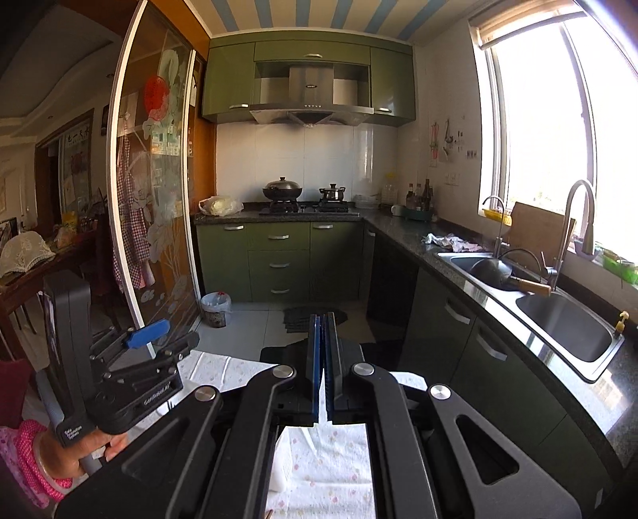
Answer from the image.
> For this image, determine the depth of the point at (511,278). Measure in m.
0.65 m
> For this image, determine the depth of the point at (327,214). Measure in m.
1.78 m
> For this image, determine the depth of the point at (505,356). Measure in m.
0.44 m
> For this image, determine the depth of the point at (312,57). Measure in m.
1.43 m
> For this image, determine the depth of the point at (185,264). Measure in m.
1.58 m
> For this image, determine the depth of the point at (381,187). Measure in m.
2.24 m
> Tell me the distance between the camera and the point at (372,293). Measure in m.
1.61 m
